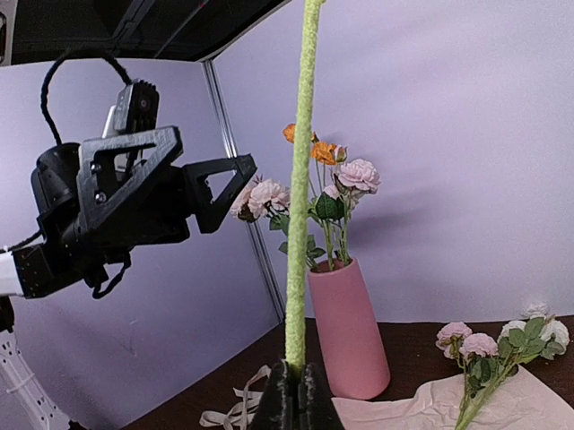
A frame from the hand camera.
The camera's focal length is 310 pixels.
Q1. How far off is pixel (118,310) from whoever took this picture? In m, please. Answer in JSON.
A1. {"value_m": 0.649}

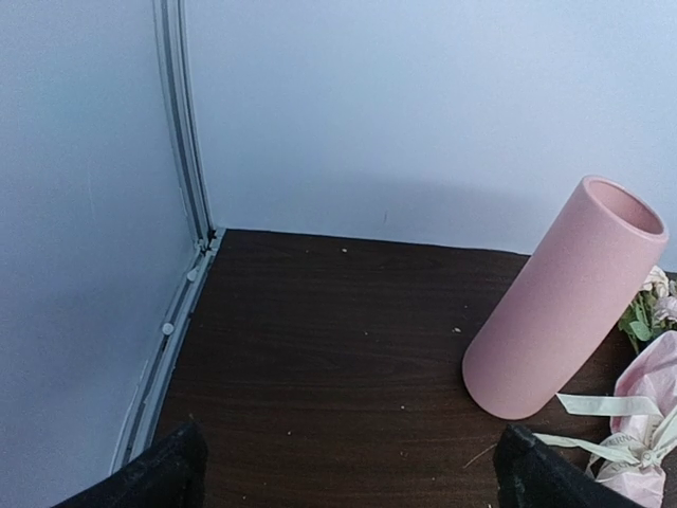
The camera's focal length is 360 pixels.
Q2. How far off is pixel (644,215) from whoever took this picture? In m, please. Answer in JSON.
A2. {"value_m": 0.230}

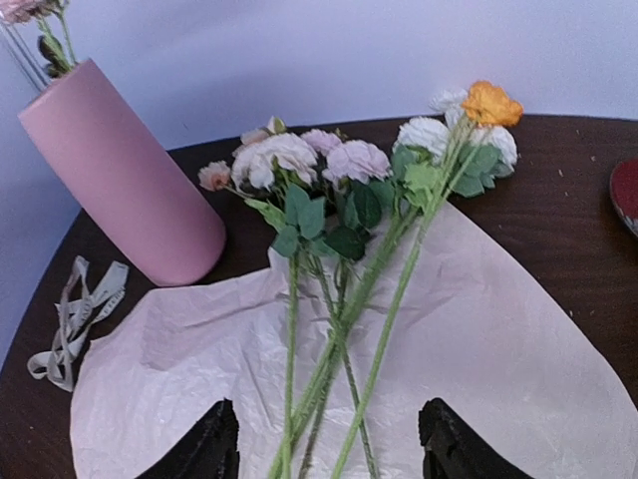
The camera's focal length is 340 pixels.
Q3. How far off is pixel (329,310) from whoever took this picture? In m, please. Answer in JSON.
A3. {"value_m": 0.289}

